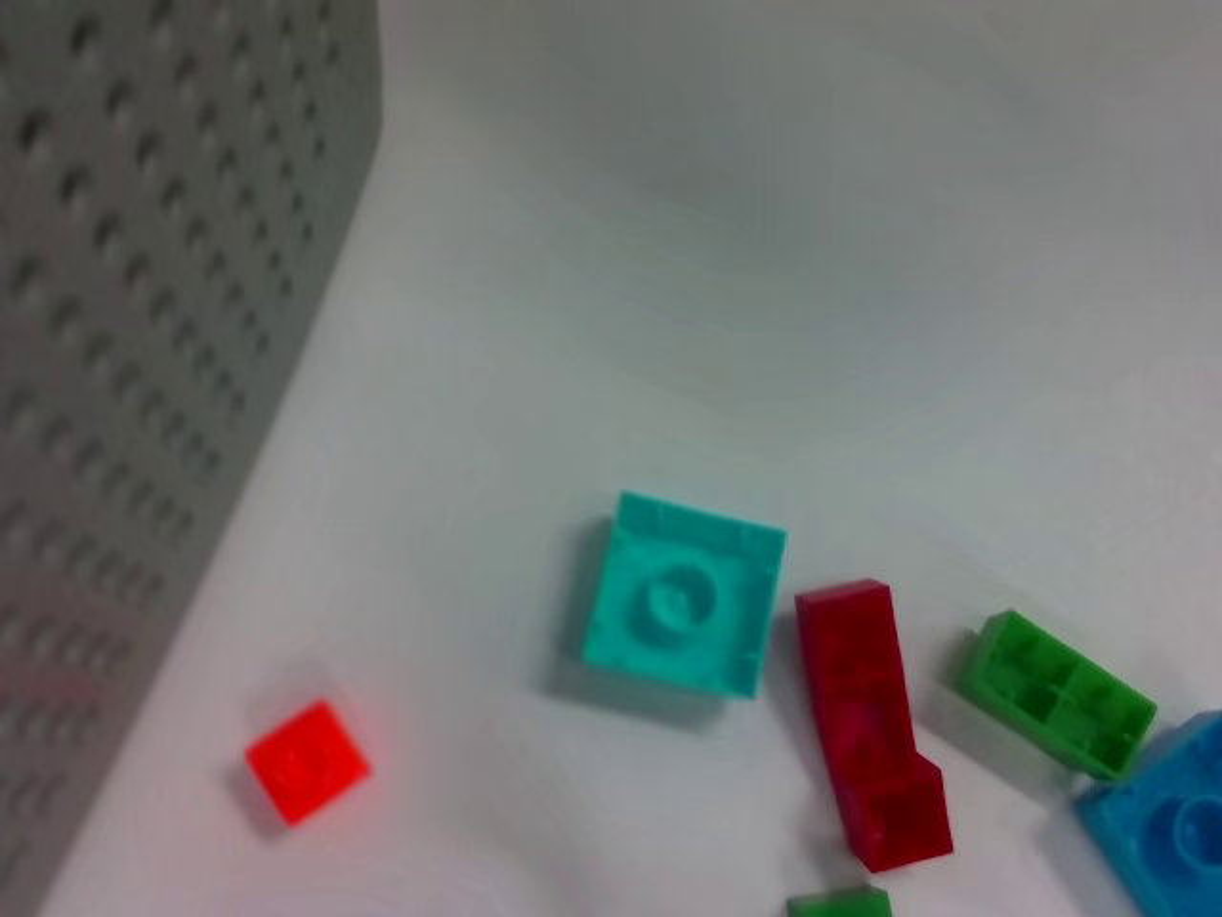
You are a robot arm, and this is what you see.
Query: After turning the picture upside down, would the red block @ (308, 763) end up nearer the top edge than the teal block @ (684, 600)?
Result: yes
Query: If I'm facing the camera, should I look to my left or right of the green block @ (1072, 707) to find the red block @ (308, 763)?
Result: right
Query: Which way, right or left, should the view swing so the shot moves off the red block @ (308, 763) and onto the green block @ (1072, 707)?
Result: right
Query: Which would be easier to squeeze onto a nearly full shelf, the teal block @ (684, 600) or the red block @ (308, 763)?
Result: the red block
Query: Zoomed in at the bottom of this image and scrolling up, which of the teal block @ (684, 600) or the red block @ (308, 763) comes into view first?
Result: the red block
